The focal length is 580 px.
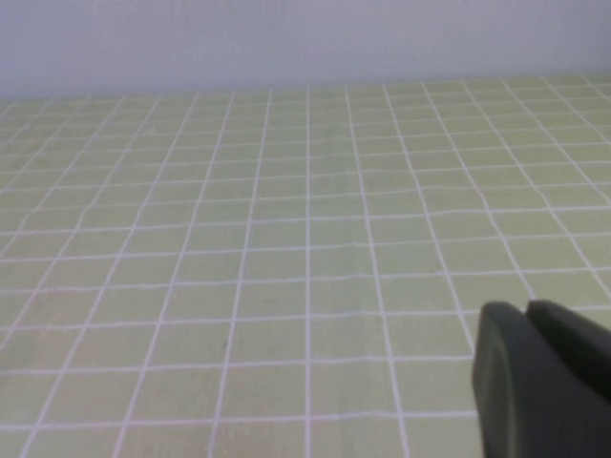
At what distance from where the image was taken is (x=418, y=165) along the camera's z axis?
0.564 m

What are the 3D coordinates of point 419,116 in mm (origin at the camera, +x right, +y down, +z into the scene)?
(135, -145, 676)

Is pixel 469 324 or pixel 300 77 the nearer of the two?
pixel 469 324

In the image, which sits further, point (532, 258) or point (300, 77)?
point (300, 77)

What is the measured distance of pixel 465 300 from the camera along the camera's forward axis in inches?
15.22

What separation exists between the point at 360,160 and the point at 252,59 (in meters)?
0.286

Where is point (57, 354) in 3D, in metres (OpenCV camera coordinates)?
(-0.153, 0.071, 0.364)

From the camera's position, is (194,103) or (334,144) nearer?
(334,144)

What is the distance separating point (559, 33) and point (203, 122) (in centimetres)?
46.4

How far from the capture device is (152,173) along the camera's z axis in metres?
0.591

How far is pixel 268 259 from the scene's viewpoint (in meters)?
0.442

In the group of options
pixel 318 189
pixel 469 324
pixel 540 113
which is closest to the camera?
pixel 469 324

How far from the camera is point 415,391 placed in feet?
1.052

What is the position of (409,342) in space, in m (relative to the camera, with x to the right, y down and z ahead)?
(0.065, 0.062, 0.355)

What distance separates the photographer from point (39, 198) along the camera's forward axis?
55.9 centimetres

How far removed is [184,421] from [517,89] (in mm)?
614

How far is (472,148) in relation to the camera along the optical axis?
59.1cm

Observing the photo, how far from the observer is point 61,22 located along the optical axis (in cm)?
76.1

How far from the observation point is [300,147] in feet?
2.036

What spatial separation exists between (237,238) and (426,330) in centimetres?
18.1

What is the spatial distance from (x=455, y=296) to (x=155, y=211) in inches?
10.90

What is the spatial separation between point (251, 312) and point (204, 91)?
0.503 meters

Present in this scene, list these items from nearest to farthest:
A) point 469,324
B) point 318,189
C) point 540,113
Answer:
point 469,324, point 318,189, point 540,113
